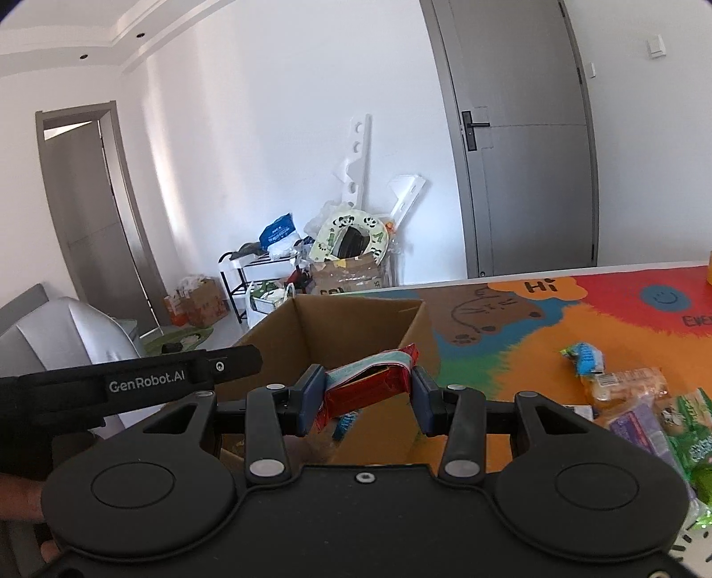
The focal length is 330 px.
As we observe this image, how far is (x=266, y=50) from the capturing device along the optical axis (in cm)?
162.9

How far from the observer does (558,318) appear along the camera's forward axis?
40.1 centimetres

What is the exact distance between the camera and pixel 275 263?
2.048 meters

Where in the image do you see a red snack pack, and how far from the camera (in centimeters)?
(370, 383), 13.2 centimeters

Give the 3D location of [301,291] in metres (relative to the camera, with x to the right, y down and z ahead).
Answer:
(-0.407, -0.014, 2.075)

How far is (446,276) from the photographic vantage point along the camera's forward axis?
6.718 feet

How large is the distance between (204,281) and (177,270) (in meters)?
0.390

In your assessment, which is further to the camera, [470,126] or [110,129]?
[110,129]

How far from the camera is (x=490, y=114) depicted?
5.145 feet

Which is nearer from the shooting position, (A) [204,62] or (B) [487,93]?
(B) [487,93]

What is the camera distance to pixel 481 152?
5.497 ft

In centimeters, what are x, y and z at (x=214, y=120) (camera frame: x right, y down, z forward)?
(-104.4, -119.9, 190.9)

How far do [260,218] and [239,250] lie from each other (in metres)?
0.265

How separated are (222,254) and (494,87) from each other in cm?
218.4

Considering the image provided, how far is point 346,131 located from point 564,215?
138.5cm

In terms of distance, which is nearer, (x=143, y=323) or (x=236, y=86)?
(x=236, y=86)

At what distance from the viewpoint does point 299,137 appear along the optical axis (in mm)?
1855

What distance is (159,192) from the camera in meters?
2.269
